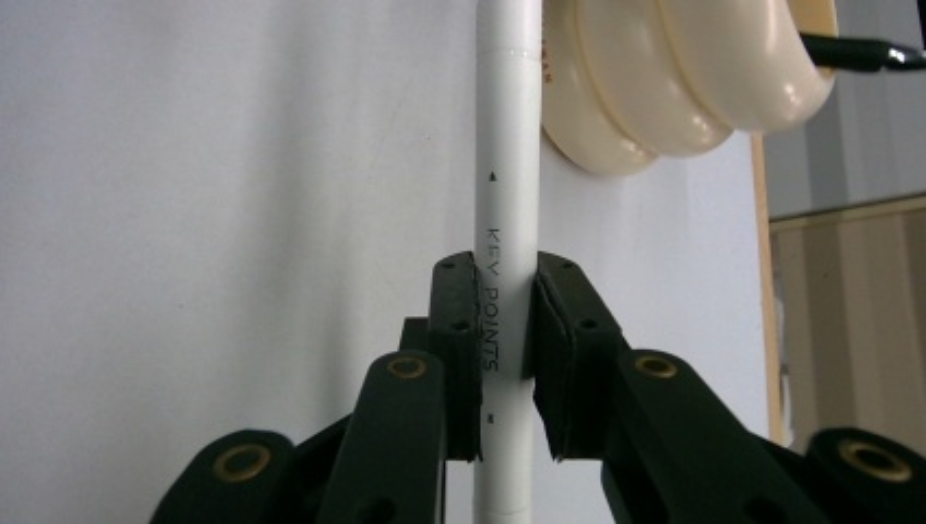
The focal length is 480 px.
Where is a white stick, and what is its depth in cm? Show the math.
Position in the image: (499, 463)
Edge pixels: (478, 261), (537, 262)
Size in pixels = sqrt((537 - 478)^2 + (262 - 261)^2) = 59 px
Actual size ≈ 1.1 cm
Depth = focal length * actual size / size in pixels = 480 * 1.1 / 59 = 8.9 cm
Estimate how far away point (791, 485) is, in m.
0.047
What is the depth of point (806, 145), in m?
1.262
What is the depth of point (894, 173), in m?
1.125
